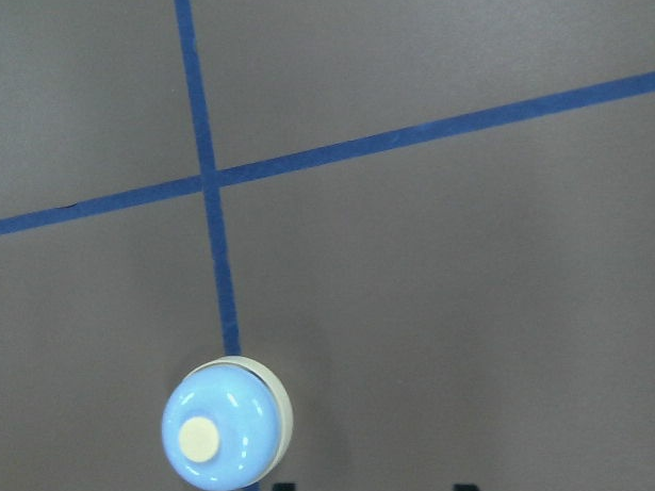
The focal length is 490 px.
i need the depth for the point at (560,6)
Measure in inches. 10 in
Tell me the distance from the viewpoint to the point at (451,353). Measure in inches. 10 in
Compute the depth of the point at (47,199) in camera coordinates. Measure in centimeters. 31 cm
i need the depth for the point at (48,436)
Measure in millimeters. 293 mm
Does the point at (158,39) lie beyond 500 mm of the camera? nope
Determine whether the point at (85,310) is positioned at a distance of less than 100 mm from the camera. nope
